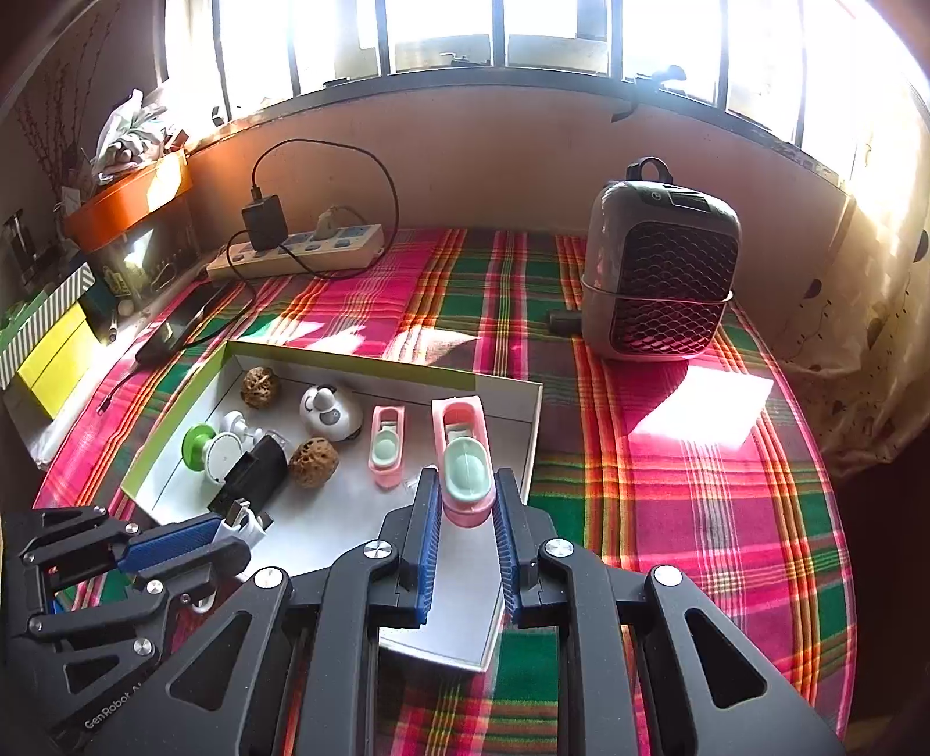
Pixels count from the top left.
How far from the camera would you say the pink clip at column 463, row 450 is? about 11.4 cm
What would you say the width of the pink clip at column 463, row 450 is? about 1.7 cm
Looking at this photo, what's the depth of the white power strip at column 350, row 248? about 35.8 cm
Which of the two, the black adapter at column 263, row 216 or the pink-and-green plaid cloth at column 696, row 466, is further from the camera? the black adapter
